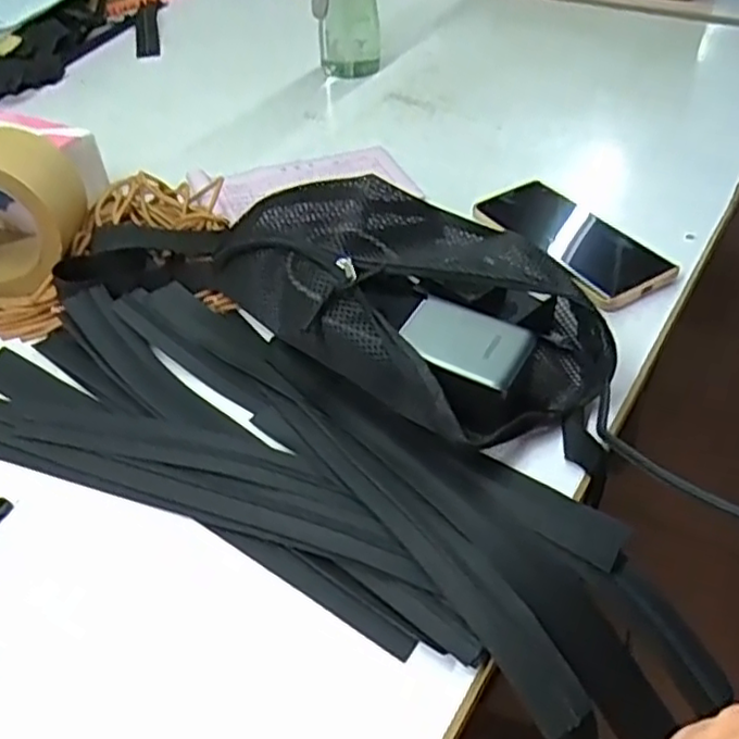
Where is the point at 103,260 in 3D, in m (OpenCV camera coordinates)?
(-0.190, -0.078, 0.512)

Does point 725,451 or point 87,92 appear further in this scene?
point 725,451

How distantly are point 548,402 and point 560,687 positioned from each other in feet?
0.561

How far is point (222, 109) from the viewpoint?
35.65 inches

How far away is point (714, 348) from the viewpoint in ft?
5.288

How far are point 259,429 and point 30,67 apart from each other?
64.0 centimetres

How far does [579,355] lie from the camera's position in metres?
0.473

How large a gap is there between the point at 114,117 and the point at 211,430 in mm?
574

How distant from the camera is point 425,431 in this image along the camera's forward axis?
429 millimetres

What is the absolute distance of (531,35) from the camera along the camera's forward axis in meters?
0.914

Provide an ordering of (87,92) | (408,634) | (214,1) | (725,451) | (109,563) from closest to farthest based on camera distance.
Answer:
(408,634)
(109,563)
(87,92)
(214,1)
(725,451)

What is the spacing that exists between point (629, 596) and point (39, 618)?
0.995 ft

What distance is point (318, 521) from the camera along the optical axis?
0.388 meters

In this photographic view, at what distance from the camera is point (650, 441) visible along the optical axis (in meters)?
1.739

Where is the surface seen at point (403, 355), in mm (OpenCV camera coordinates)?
(20, -8, 414)

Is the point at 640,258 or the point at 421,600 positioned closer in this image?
the point at 421,600

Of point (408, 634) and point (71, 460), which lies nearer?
point (408, 634)

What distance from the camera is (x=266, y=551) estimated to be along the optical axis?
381 mm

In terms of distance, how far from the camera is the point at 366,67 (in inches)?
33.64

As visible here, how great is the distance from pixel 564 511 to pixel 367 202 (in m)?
0.265

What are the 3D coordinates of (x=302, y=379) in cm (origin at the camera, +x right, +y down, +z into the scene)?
(-4.4, 0.7, 47.1)

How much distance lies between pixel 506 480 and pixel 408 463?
5.7cm

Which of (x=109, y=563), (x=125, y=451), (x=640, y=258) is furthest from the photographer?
(x=640, y=258)
